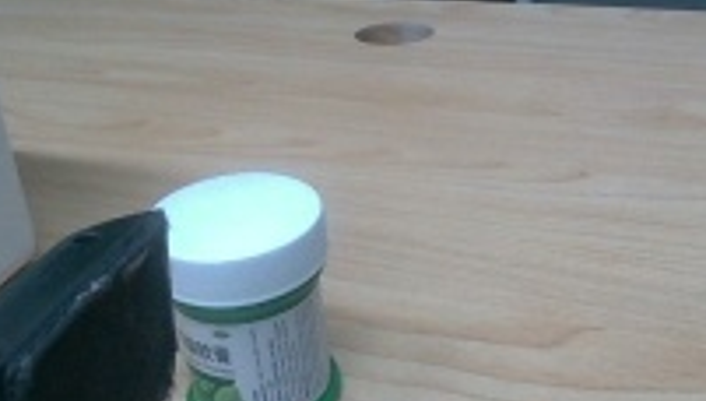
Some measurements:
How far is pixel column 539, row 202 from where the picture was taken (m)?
approximately 0.278 metres
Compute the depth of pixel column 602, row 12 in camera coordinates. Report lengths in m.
approximately 0.493 metres
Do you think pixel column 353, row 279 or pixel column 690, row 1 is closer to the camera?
pixel column 353, row 279
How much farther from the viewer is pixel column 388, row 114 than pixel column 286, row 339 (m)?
approximately 0.190 metres
